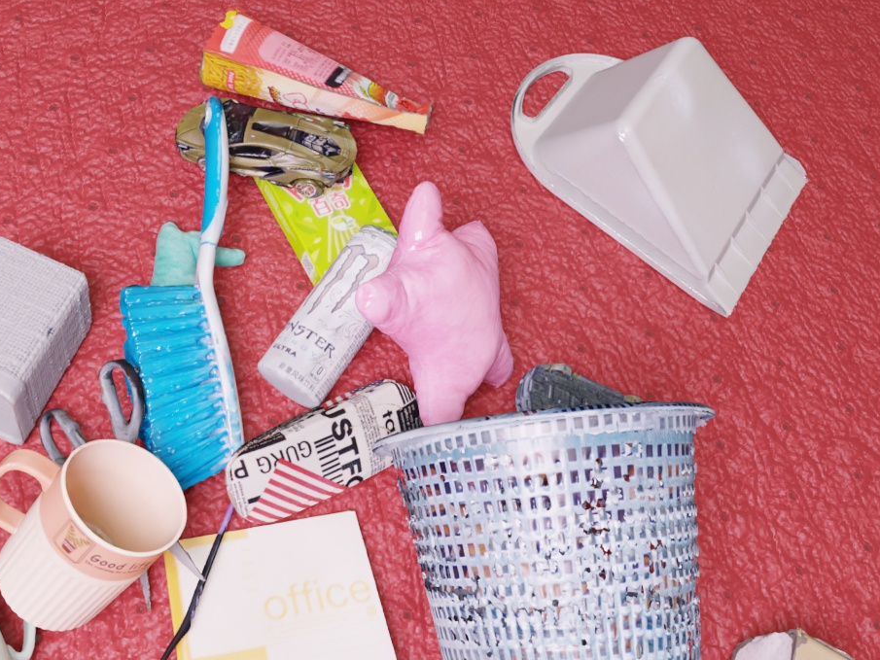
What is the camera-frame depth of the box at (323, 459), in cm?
65.9
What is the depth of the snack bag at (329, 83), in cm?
81.3
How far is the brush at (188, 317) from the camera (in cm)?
68.5
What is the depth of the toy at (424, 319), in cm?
68.9
